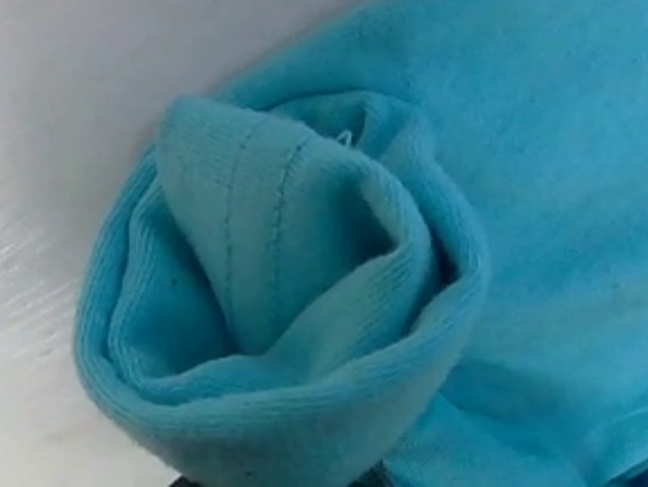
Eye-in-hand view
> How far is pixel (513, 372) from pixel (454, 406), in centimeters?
1.2 centimetres.
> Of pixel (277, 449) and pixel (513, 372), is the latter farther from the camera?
Yes.
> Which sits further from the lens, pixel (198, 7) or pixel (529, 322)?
Pixel (529, 322).
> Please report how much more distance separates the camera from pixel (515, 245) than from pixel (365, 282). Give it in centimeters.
3.9 centimetres.
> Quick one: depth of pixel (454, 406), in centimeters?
16.0 centimetres.
